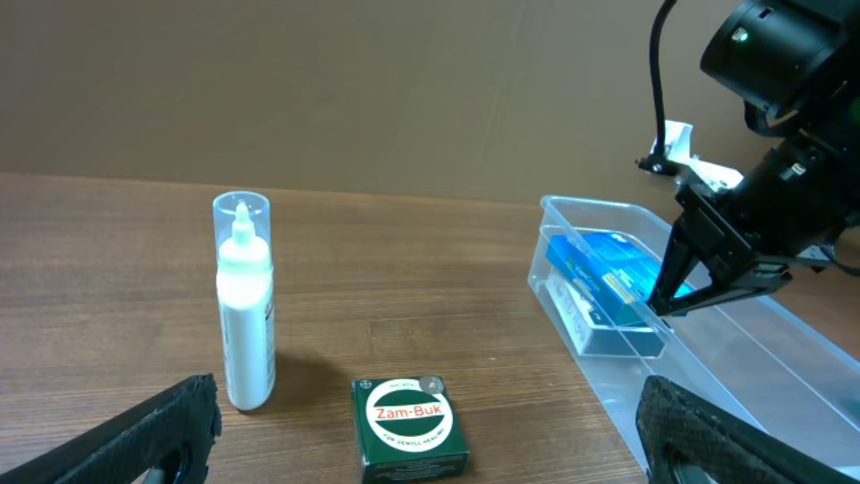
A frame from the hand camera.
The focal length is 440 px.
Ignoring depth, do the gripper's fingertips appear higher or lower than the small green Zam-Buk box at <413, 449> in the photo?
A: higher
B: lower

A

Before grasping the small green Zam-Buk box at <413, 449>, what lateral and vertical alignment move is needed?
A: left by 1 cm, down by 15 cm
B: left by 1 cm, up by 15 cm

A

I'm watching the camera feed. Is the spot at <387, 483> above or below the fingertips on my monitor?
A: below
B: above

A

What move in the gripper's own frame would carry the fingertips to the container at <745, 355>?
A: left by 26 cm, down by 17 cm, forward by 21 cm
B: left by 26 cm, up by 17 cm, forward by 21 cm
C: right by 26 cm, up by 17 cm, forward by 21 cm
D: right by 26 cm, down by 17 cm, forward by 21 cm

D

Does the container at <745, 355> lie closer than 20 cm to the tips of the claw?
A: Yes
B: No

B

